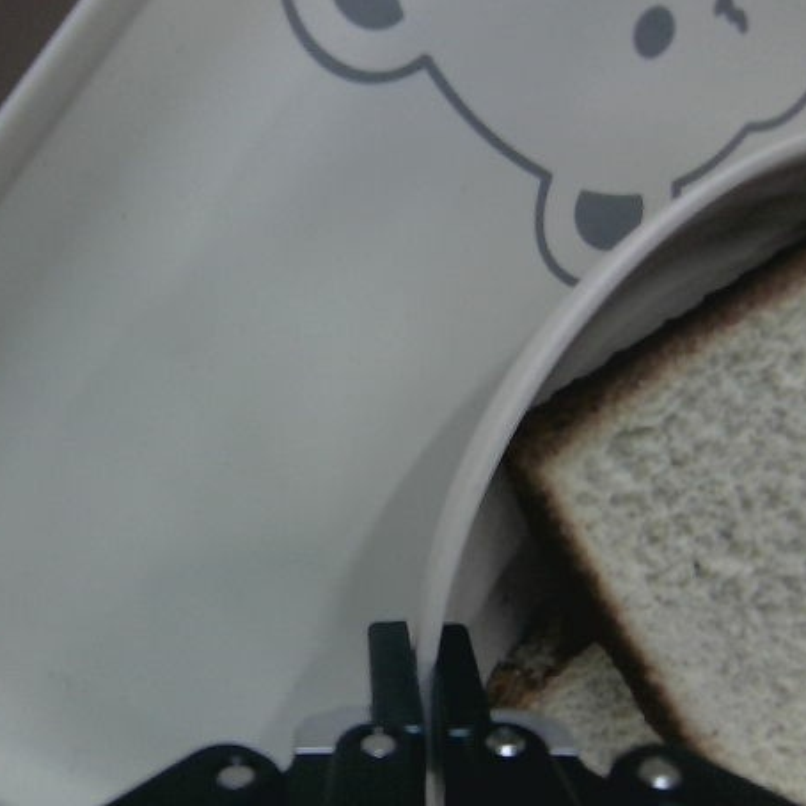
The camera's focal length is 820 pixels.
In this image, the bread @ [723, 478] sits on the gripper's right.
